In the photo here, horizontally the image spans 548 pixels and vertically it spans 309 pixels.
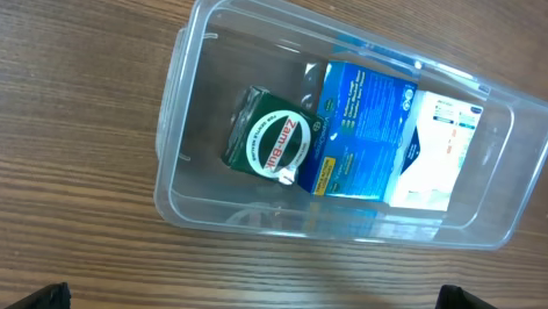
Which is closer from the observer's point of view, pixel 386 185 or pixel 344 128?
pixel 344 128

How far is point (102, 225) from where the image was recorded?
287 mm

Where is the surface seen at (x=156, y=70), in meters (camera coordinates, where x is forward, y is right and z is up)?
(0.274, -0.087, 0.061)

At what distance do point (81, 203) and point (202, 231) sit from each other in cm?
10.0

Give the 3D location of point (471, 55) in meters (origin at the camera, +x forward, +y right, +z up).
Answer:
(0.393, 0.199, 0.100)

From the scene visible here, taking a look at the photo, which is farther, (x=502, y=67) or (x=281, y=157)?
(x=502, y=67)

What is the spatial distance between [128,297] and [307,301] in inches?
7.15

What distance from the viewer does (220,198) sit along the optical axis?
32.1cm

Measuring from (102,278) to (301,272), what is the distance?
187 millimetres

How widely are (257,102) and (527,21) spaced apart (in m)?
0.326

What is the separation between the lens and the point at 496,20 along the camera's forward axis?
0.395m

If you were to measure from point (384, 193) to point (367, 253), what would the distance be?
0.096 meters

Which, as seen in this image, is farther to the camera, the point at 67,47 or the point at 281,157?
the point at 281,157

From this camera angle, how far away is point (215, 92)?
29.7 centimetres

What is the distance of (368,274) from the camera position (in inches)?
16.43

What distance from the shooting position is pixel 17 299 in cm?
27.4

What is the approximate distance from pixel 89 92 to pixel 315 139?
177 mm

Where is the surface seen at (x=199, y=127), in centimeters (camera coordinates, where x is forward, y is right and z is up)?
(29.8, -6.0, 2.1)

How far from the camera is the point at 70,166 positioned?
26.6 centimetres

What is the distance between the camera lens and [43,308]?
7.9cm

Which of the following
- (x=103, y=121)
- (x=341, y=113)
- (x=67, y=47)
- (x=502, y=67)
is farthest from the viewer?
(x=502, y=67)

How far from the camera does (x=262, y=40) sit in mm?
301

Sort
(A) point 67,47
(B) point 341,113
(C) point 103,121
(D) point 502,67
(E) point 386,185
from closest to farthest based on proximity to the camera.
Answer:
(A) point 67,47 < (C) point 103,121 < (B) point 341,113 < (E) point 386,185 < (D) point 502,67
